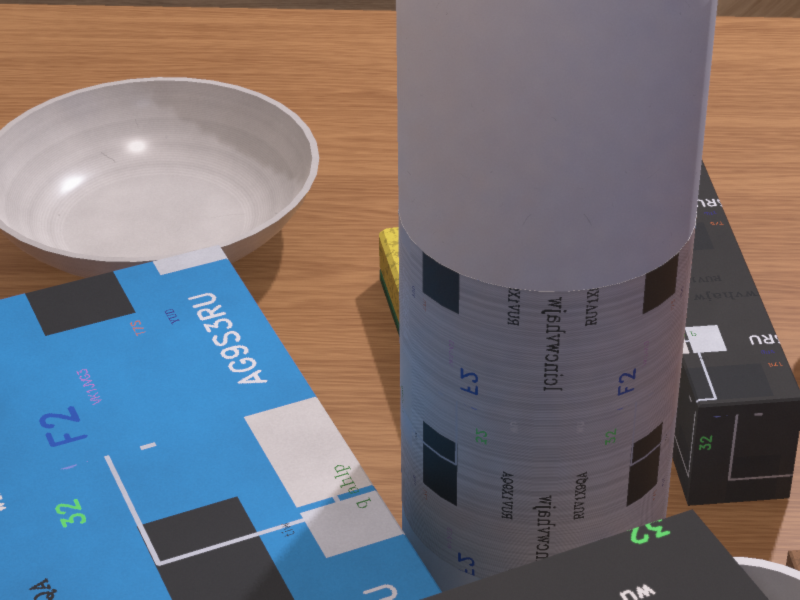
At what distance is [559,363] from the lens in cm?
54.3

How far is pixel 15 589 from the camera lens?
1.847 ft

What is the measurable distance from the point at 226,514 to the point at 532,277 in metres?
0.132

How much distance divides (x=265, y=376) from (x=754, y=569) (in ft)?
0.623

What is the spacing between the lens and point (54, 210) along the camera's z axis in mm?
830

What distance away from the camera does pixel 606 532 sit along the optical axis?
0.588 meters

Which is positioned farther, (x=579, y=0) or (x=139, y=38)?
(x=139, y=38)

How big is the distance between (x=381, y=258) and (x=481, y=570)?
21.5 cm

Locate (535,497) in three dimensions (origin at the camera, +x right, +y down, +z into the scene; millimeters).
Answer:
(41, 60, 573)

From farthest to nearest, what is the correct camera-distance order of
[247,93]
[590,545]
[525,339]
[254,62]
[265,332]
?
1. [254,62]
2. [247,93]
3. [265,332]
4. [525,339]
5. [590,545]

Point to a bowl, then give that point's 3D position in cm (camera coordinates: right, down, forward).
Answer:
(151, 173), at (-11.2, -5.7, 85.8)

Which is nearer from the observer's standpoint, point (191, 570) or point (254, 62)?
point (191, 570)

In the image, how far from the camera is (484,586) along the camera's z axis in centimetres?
41.2

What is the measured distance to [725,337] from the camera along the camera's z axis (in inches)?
27.02

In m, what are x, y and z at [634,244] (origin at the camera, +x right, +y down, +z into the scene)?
(0.065, -0.015, 0.525)

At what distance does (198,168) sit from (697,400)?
0.962 feet

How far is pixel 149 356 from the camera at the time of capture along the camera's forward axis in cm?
65.3

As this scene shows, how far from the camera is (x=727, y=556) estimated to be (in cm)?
41.8
